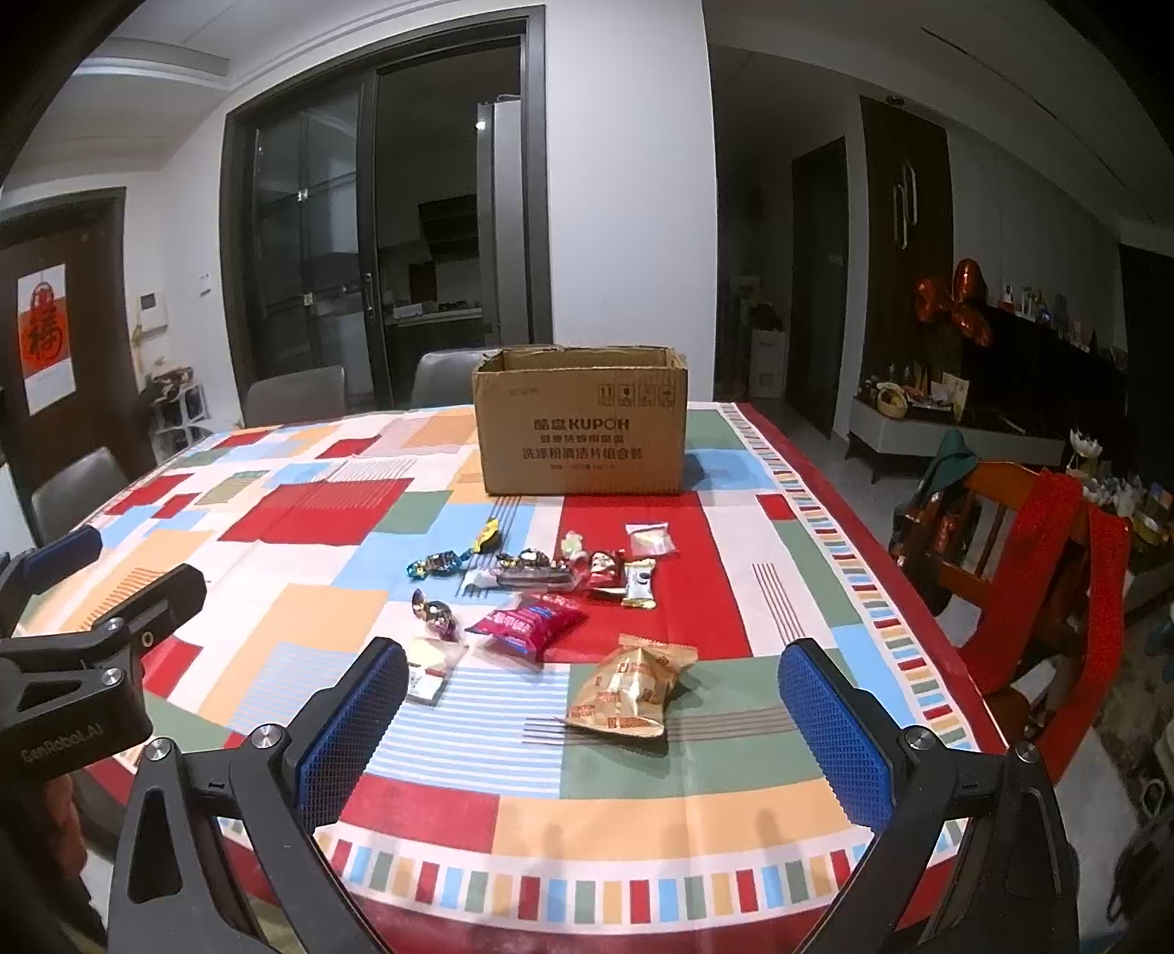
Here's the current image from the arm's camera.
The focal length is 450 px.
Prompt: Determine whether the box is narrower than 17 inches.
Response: Yes

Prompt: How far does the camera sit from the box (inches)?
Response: 19.2 inches

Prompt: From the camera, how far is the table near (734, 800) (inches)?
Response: 8.0 inches

